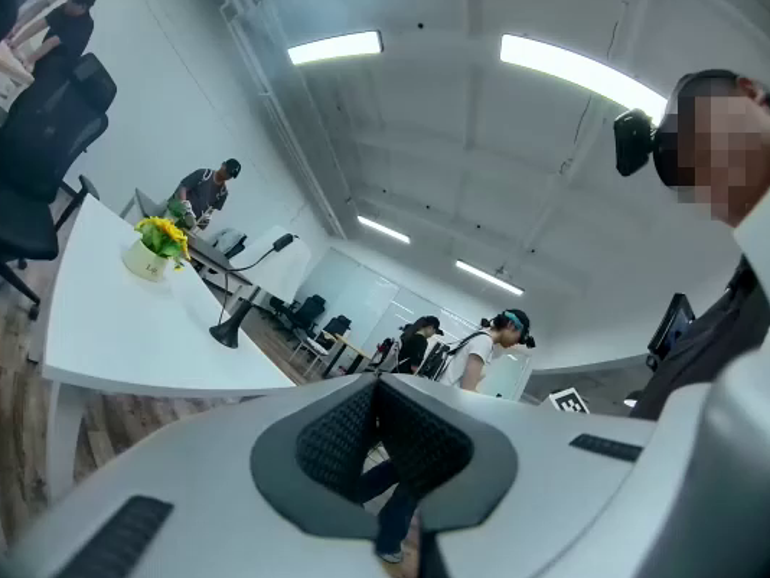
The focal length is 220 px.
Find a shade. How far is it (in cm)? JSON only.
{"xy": [279, 274], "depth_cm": 56.2}
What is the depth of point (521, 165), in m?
2.441
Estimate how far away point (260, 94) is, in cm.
247.5
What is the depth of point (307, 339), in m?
3.588
